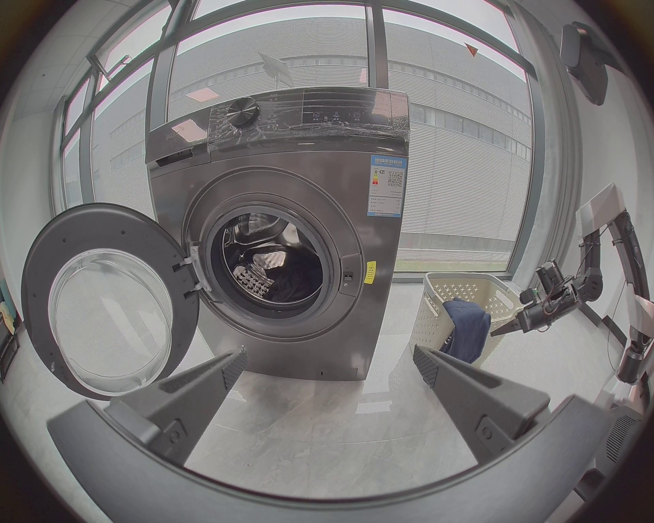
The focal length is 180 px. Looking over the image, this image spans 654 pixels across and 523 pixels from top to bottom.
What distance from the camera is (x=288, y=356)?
1.700 ft

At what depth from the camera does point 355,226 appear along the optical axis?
1.089 feet

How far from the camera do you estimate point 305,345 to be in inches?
19.23

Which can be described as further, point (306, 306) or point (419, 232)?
point (419, 232)

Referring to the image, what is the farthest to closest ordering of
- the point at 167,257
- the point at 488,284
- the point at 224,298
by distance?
the point at 488,284, the point at 224,298, the point at 167,257

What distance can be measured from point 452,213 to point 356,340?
3.691 feet

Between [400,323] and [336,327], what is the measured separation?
1.851ft

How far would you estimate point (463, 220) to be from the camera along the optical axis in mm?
1062

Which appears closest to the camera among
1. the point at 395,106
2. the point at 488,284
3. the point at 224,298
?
the point at 395,106

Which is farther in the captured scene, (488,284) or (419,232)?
(419,232)

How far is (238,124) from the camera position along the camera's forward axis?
0.805 feet

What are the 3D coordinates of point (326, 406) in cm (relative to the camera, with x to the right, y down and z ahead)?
(-0.1, 49.8, 49.7)

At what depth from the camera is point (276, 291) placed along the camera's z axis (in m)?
0.588

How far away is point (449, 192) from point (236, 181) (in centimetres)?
124.1

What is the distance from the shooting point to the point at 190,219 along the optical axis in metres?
0.345

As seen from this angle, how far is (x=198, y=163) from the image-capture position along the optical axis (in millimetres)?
284

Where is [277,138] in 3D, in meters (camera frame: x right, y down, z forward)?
(-0.084, -0.213, 0.262)

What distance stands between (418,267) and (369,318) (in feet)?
3.253

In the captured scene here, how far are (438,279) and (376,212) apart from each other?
503mm

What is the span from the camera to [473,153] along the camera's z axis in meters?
0.852

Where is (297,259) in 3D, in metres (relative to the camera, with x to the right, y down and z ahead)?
(-0.109, -0.005, 0.667)

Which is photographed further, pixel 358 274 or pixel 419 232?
pixel 419 232

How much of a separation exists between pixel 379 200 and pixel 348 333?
13.59 inches
